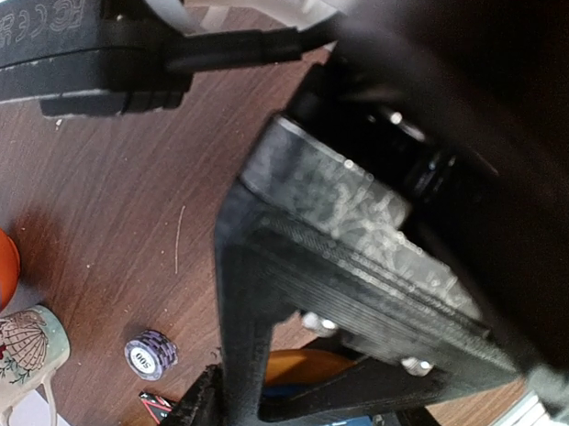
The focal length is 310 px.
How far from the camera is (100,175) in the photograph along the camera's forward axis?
23.6 centimetres

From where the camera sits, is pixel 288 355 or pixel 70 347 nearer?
pixel 288 355

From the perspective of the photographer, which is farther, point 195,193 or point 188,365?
point 188,365

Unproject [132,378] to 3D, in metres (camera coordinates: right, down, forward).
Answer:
(-0.157, 0.168, 0.259)

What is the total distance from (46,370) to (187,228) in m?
0.225

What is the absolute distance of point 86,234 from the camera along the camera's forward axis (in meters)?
0.245

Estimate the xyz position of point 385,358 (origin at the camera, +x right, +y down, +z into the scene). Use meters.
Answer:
(0.017, 0.025, 0.047)

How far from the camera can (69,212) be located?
24.6 cm

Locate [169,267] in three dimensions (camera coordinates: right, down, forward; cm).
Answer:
(-9.3, 4.3, 23.6)

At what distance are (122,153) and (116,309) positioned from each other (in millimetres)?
142

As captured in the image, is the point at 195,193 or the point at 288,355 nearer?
the point at 288,355

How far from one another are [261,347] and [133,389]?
0.996 ft

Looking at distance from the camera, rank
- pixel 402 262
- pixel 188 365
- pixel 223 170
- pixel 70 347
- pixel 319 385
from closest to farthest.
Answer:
pixel 402 262 < pixel 319 385 < pixel 223 170 < pixel 188 365 < pixel 70 347

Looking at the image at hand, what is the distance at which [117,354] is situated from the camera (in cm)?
25.7

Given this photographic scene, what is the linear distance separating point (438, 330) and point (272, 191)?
0.031 metres

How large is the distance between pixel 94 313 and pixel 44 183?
0.461 ft

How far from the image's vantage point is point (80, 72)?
0.040 meters

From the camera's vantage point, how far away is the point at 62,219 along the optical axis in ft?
0.814

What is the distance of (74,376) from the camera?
27.5 cm

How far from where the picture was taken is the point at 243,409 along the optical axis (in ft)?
0.230

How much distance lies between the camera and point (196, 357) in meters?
0.243

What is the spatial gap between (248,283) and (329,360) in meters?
0.051

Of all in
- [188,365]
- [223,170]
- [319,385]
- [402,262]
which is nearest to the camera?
[402,262]
